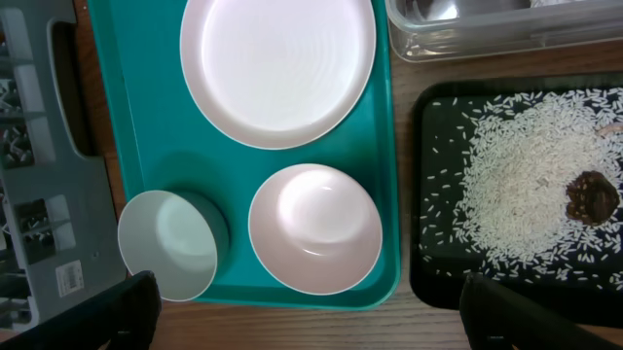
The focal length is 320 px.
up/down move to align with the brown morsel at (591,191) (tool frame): 4.0cm down
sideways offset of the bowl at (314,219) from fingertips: 0.5cm right
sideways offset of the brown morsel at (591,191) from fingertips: 21.4cm right
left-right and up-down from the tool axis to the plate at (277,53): 3.1cm left, 5.1cm up
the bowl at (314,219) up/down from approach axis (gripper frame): 9.8cm down
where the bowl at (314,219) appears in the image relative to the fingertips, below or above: above
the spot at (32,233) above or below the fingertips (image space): above
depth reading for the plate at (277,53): 29.9cm
